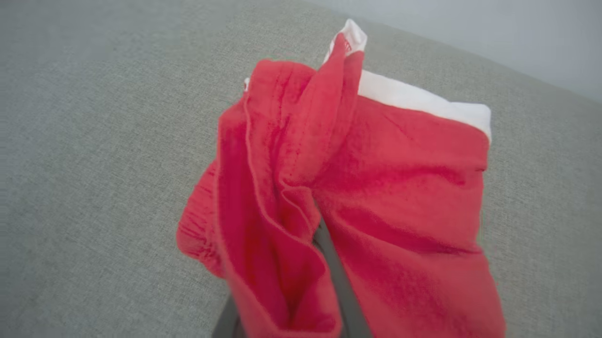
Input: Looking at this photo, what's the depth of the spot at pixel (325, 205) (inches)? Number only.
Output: 5.2
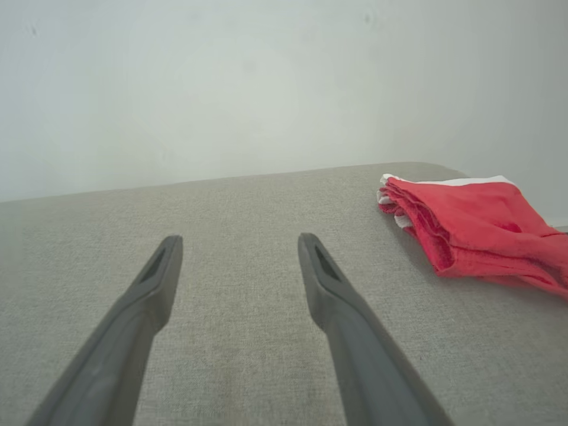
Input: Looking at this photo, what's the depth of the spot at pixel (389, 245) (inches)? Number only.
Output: 11.5
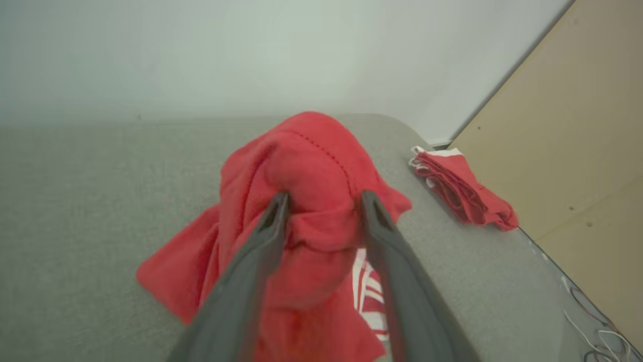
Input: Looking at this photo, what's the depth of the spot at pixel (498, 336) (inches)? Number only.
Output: 10.2
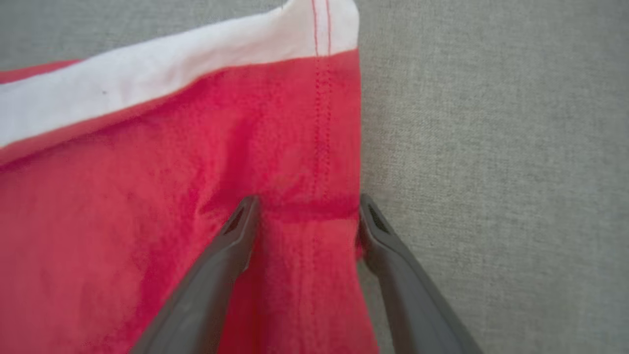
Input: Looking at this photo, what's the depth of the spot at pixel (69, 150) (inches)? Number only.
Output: 4.3
